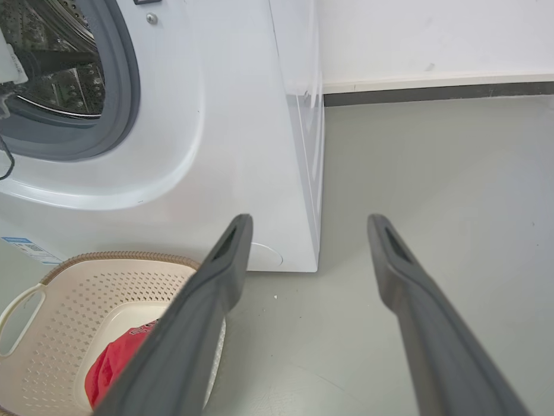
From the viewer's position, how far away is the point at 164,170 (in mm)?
395

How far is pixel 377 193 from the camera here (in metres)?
0.67

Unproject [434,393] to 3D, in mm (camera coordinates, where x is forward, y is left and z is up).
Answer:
(58, -33, -39)

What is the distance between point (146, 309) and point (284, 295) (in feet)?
0.89

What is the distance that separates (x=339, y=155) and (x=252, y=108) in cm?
53.6

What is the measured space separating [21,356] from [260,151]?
18.77 inches

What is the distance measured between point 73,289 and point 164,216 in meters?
0.24

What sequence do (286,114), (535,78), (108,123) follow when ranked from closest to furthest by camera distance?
(286,114), (108,123), (535,78)

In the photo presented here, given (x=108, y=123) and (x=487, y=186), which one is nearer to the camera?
(x=108, y=123)

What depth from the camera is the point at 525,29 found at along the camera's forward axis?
25.84 inches

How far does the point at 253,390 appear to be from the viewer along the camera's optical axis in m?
0.47

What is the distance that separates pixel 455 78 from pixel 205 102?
31.64 inches

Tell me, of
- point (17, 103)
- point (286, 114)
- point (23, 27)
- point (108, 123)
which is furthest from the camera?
point (23, 27)

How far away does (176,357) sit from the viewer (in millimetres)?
64

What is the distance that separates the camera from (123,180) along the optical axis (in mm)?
425

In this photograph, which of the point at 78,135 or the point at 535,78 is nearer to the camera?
the point at 78,135

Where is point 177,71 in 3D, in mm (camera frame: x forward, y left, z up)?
(282, 94, 129)

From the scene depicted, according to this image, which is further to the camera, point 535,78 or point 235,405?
point 535,78

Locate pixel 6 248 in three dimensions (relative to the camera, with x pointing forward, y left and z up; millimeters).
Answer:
(781, 688, -102)

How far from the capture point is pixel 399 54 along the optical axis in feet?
2.51

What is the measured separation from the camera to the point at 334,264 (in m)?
0.58

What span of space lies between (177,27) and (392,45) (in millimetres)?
702

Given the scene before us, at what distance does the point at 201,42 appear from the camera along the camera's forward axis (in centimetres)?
23.8
